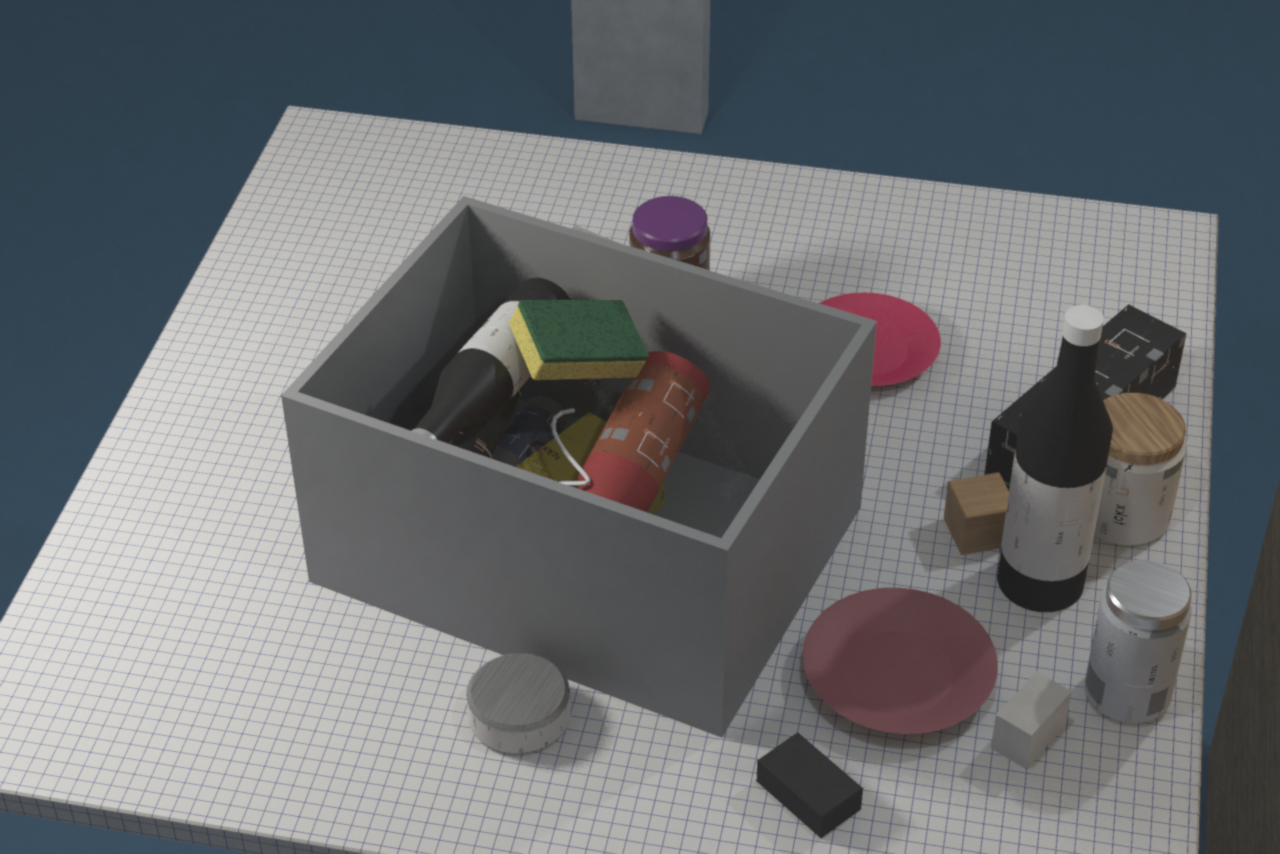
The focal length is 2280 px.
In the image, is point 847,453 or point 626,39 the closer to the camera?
point 847,453

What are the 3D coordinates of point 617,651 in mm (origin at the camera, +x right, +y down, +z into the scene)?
(-18, 183, 1861)

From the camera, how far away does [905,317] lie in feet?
7.363

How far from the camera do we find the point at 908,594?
196.0 cm

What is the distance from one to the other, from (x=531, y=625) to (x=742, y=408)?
298 millimetres

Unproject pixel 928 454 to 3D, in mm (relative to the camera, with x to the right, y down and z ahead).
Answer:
(268, 26, 2117)

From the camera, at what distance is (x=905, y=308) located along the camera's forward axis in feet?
7.379

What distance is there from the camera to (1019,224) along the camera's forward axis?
2.374m

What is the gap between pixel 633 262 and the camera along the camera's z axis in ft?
6.531

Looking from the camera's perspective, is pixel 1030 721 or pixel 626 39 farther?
pixel 626 39

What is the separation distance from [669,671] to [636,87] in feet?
7.338

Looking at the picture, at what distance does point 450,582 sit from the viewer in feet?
6.253

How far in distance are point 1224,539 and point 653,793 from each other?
5.404 feet

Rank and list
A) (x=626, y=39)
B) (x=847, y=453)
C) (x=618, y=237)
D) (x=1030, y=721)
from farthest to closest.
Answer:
(x=626, y=39), (x=618, y=237), (x=847, y=453), (x=1030, y=721)

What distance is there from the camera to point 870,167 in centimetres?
390.9

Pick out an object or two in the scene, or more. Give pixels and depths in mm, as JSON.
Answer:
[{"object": "can", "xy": [518, 703], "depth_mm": 1852}, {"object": "sponge", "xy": [578, 339], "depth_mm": 1942}]

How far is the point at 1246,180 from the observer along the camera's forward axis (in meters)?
3.877

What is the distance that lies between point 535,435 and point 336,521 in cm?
23.2
